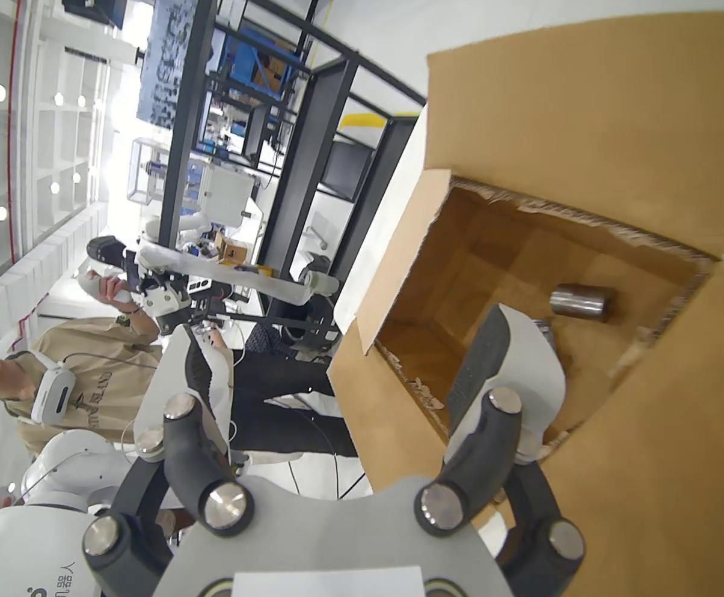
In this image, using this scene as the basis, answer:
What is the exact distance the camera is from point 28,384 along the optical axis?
72.4 centimetres

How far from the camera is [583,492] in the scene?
0.607 feet

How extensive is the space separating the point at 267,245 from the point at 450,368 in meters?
0.913

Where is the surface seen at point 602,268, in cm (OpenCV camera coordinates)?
(26.9, -3.1, 32.7)

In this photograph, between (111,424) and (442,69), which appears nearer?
(442,69)

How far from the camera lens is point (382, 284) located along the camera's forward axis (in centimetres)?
39.4

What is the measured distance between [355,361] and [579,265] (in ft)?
1.045

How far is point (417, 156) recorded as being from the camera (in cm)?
65.7

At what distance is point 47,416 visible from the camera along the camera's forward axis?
0.691 meters

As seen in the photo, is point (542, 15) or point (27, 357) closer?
point (27, 357)

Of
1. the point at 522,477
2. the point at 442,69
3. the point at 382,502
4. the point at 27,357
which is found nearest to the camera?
the point at 382,502

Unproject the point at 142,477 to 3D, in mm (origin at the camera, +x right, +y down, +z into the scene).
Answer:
(-58, 48, 72)

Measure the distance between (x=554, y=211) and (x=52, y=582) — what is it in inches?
26.86

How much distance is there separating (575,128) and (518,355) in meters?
0.214

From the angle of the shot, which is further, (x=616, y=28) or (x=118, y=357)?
(x=118, y=357)

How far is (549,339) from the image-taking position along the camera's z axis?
0.358 m

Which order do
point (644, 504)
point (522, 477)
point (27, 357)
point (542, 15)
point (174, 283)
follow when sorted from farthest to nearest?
point (542, 15) > point (27, 357) > point (174, 283) > point (644, 504) > point (522, 477)

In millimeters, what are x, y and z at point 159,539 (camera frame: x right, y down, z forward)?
(-51, 61, 68)

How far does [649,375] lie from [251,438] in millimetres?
1060

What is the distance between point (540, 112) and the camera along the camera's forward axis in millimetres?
223

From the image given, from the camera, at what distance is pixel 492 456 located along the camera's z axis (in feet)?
0.220

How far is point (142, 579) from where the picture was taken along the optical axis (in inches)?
2.13

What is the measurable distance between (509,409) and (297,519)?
54mm
